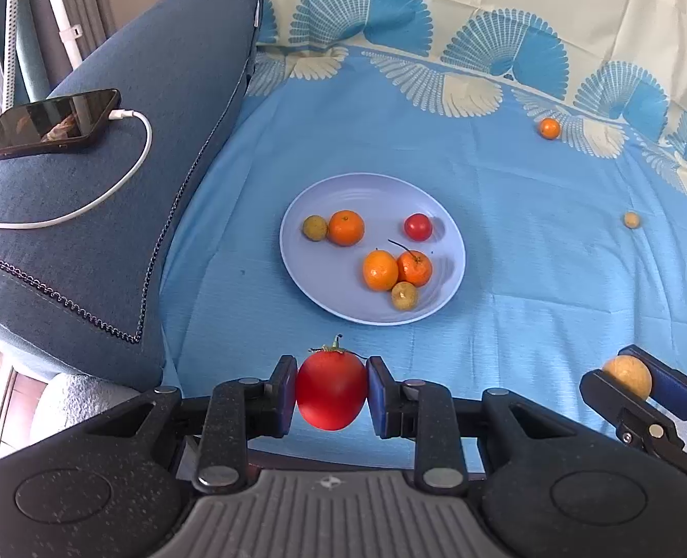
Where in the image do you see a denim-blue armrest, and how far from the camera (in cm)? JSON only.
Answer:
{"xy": [103, 187], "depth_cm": 25.8}

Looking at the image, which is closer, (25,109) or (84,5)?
(25,109)

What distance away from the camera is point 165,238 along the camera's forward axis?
0.363m

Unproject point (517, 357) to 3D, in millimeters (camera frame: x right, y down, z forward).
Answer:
(181, 81, 363)

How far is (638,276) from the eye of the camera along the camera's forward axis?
0.429m

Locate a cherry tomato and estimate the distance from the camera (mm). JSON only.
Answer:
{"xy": [417, 226], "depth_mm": 412}

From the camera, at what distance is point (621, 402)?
123mm

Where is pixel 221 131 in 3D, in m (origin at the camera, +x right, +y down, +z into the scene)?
(-0.165, -0.199, 0.472)

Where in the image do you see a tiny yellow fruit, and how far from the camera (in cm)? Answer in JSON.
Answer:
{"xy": [630, 220], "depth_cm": 47.9}

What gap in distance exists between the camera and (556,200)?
0.493 meters

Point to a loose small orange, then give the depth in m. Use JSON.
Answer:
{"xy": [550, 129], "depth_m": 0.549}

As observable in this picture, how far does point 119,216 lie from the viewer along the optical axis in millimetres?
274

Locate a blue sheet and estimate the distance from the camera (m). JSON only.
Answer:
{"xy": [524, 258], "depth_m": 0.432}

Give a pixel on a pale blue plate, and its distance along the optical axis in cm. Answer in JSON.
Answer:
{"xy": [329, 289], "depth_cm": 37.8}

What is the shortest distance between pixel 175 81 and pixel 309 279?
10.60 inches

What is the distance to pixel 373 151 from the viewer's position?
49.9 cm

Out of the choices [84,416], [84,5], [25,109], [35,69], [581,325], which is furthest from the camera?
[84,5]

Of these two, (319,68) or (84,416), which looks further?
(319,68)

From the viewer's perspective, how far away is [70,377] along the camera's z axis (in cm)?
25.4

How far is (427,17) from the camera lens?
55.2 cm

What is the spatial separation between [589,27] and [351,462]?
0.834 meters

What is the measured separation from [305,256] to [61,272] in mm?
237

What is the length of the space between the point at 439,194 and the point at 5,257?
470 mm
